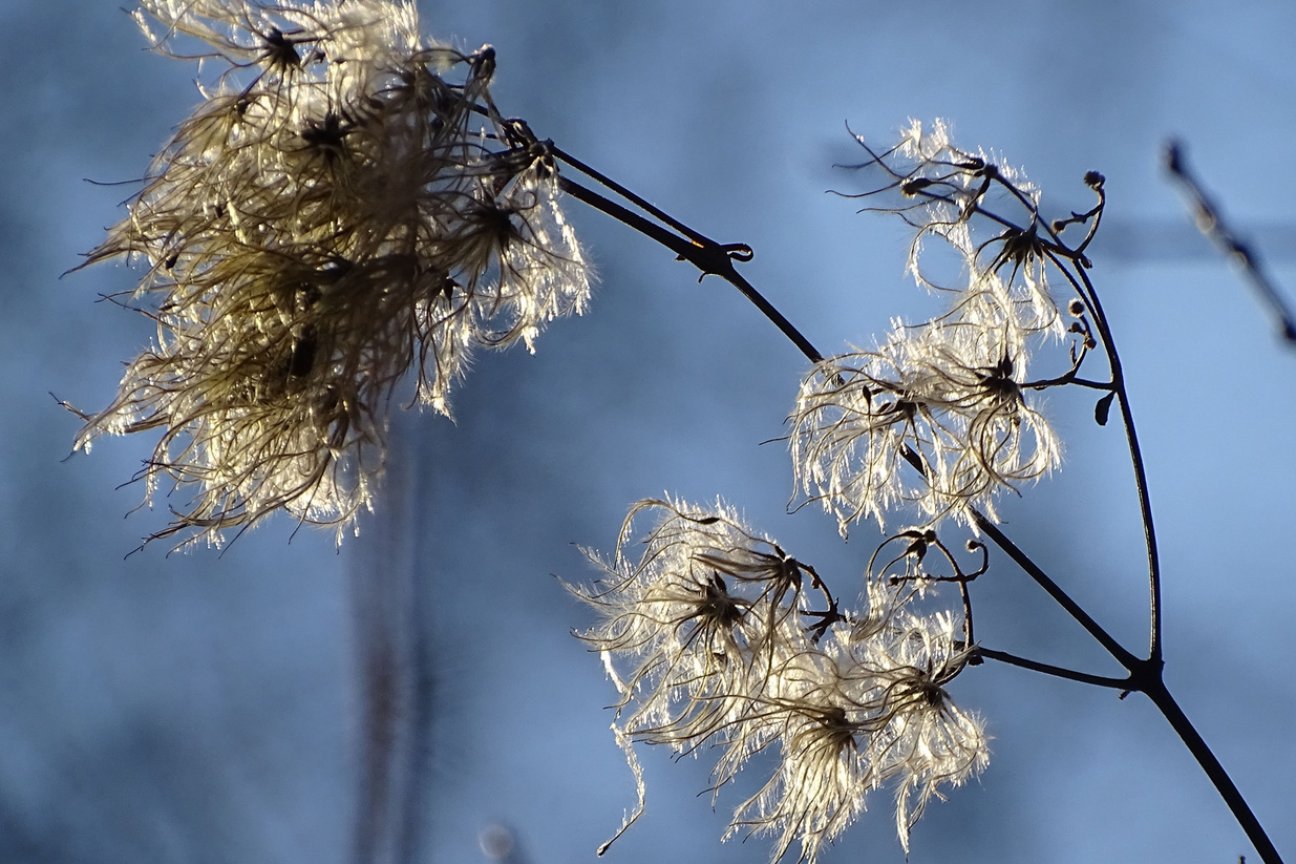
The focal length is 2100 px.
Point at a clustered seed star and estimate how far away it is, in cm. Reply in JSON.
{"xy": [318, 249], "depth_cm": 32.2}
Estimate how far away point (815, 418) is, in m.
0.343
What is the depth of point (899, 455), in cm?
34.0
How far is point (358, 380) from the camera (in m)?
0.329
